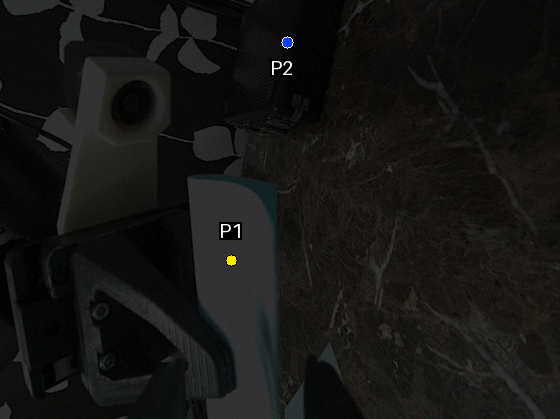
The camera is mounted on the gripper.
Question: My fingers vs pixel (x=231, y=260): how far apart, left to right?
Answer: Left by 3 mm.

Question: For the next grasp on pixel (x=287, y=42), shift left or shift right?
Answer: Right.

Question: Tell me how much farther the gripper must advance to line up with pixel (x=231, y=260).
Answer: 27 mm.

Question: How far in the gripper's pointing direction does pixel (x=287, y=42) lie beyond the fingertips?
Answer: 399 mm.

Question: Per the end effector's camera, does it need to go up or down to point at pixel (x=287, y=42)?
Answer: Up.

